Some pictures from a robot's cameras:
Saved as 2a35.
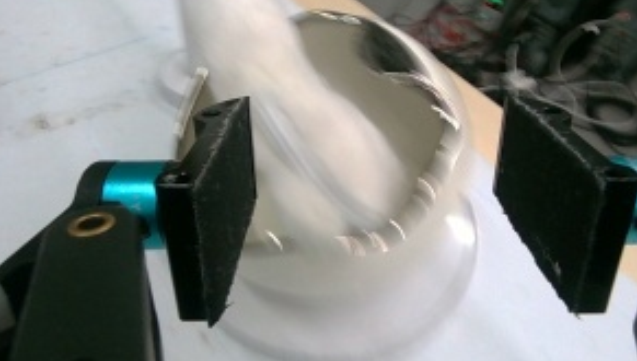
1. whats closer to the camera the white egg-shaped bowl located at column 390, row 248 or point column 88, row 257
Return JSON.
{"value": "point column 88, row 257"}
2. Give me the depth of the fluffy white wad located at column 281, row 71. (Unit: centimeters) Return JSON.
{"value_cm": 15.5}
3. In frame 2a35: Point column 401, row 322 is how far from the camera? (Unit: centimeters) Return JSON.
{"value_cm": 23.2}
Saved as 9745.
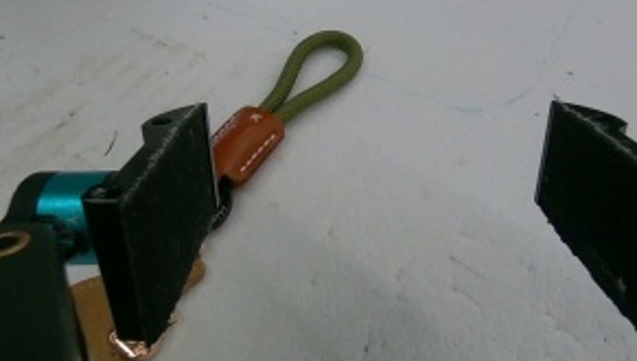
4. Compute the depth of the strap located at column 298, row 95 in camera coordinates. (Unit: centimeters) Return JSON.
{"value_cm": 20.3}
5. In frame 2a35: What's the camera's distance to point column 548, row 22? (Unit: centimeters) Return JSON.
{"value_cm": 133.7}
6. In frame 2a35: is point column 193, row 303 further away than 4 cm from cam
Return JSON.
{"value": true}
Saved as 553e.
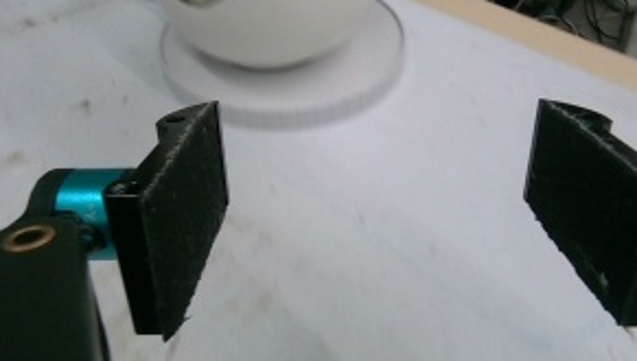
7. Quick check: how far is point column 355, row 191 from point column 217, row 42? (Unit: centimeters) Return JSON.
{"value_cm": 11.1}
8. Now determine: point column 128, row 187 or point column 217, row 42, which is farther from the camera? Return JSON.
{"value": "point column 217, row 42"}
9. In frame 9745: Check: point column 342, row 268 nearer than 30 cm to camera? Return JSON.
{"value": true}
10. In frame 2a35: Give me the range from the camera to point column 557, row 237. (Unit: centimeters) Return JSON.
{"value_cm": 8.6}
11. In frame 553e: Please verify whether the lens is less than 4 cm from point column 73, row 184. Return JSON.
{"value": false}
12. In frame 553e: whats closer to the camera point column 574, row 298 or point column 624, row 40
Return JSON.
{"value": "point column 574, row 298"}
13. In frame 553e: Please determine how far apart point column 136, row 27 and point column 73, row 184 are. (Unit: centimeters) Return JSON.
{"value_cm": 30.7}
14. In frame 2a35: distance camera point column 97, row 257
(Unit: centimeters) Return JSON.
{"value_cm": 6.5}
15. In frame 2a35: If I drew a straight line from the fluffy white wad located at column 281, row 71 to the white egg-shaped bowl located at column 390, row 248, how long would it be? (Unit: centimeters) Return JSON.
{"value_cm": 7.3}
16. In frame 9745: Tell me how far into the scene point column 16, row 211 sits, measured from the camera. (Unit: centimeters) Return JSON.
{"value_cm": 8.3}
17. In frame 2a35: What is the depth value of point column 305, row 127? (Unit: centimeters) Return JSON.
{"value_cm": 15.0}
